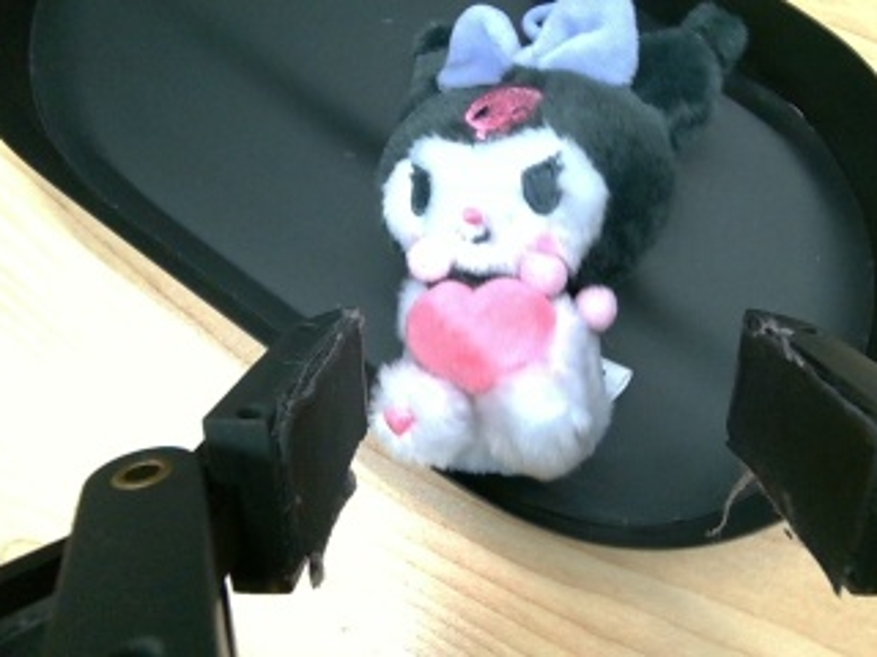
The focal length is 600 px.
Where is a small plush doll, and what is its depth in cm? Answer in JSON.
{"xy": [538, 135], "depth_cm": 13.0}
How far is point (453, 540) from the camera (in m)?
0.167
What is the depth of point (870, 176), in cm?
17.0
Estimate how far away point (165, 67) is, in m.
0.197
